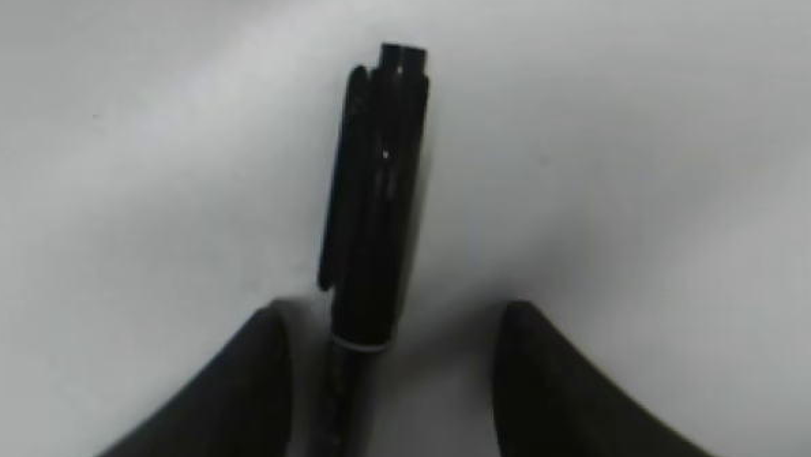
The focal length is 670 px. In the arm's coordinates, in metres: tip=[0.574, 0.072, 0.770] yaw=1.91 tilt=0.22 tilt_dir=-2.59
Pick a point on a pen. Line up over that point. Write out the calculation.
Pen: pixel (378, 190)
Where the gripper would land: (394, 361)
Offset right in the picture ≈ -0.002 m
Offset up in the picture ≈ 0.034 m
Picture right, in the arm's axes = (cos(yaw), sin(yaw)) = (cos(1.91), sin(1.91)) = (-0.333, 0.943)
Picture up, in the arm's axes = (-sin(yaw), cos(yaw)) = (-0.943, -0.333)
Move = offset right × picture right + offset up × picture up = -0.002 × (-0.333, 0.943) + 0.034 × (-0.943, -0.333) = (-0.031, -0.013) m
Goal = tip + move = (0.574, 0.072) + (-0.031, -0.013) = (0.543, 0.059) m
Length of the move = √((-0.031)² + (-0.013)²) = 0.034 m
Lined up to begin with (within 0.02 m)? 0.034 ≥ 0.02, so no
